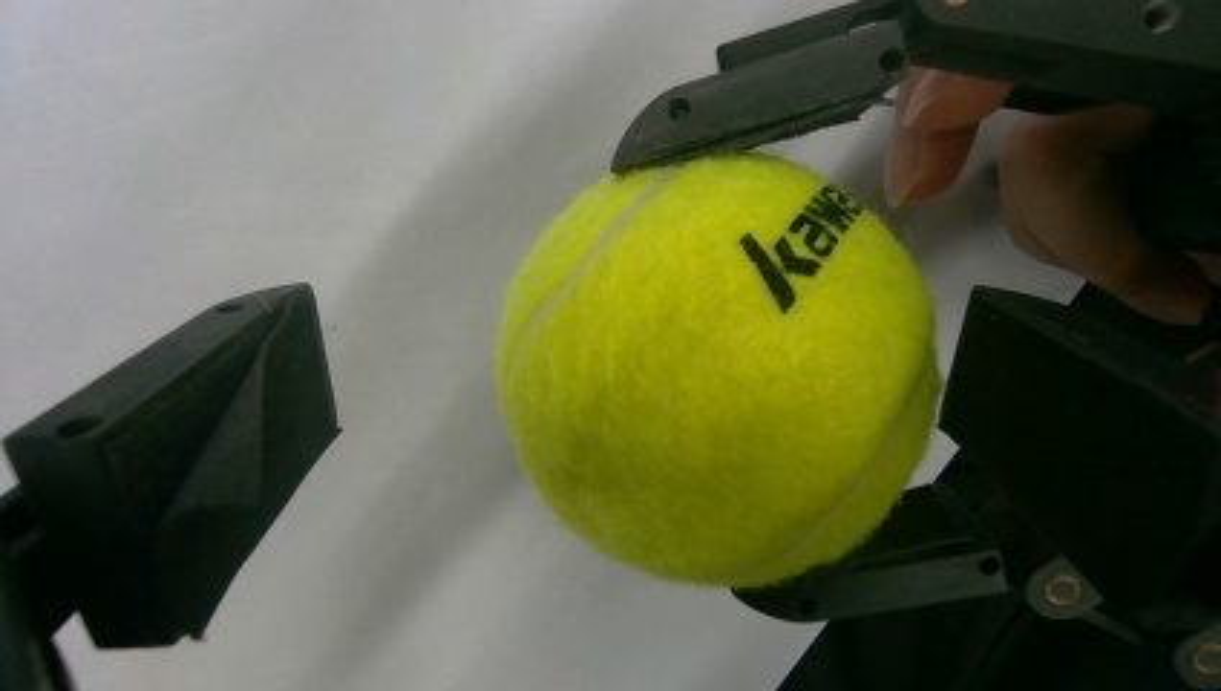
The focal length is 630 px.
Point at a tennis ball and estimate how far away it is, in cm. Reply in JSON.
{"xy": [718, 381], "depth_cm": 8.0}
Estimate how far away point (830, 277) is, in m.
0.082
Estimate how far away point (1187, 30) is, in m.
0.079
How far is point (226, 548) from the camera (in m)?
0.067
